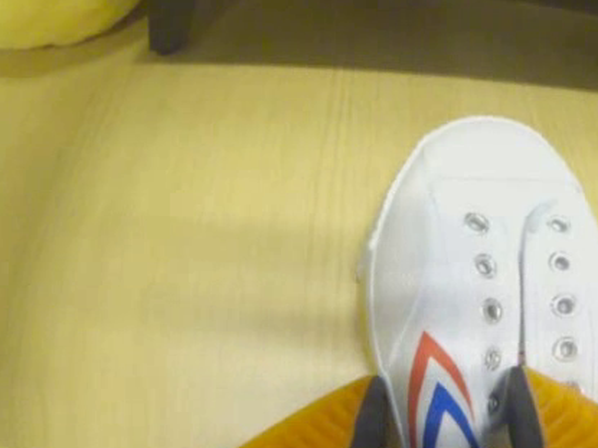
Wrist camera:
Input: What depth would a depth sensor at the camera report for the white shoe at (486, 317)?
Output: About 14.2 centimeters
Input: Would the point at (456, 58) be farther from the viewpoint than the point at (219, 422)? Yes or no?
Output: Yes
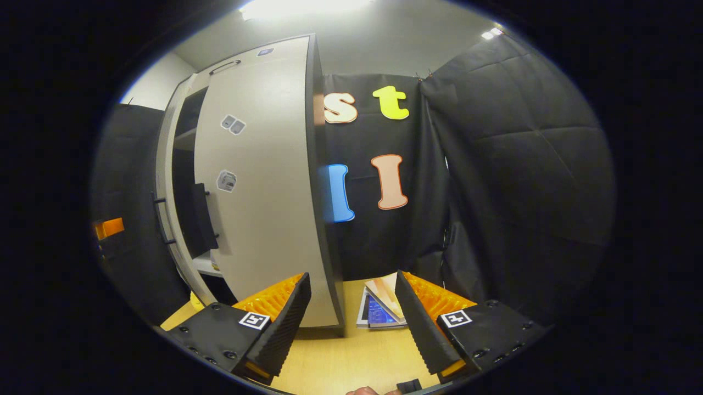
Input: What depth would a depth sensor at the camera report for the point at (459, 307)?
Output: About 7.3 centimeters
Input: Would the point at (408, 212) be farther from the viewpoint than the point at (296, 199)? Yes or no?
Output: Yes
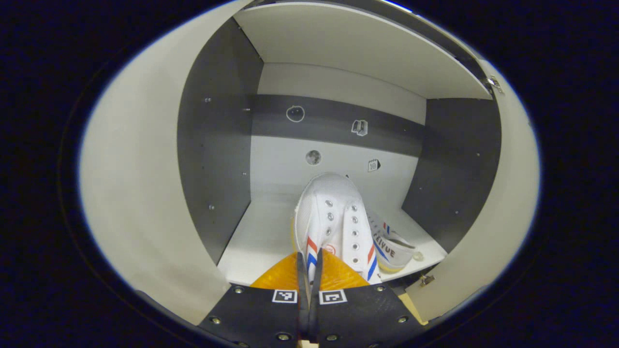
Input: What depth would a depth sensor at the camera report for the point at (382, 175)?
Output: About 46.3 centimeters
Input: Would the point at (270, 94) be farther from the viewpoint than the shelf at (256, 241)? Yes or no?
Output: Yes
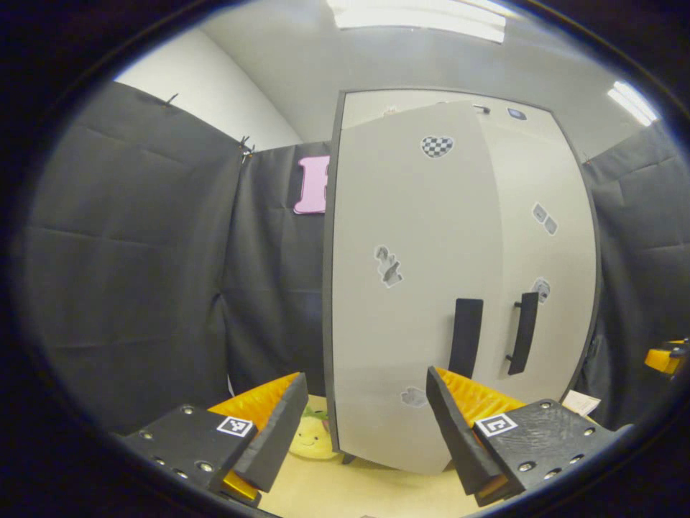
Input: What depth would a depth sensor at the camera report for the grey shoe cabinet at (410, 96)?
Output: About 38.3 centimeters
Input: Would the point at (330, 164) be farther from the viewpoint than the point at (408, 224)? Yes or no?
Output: Yes
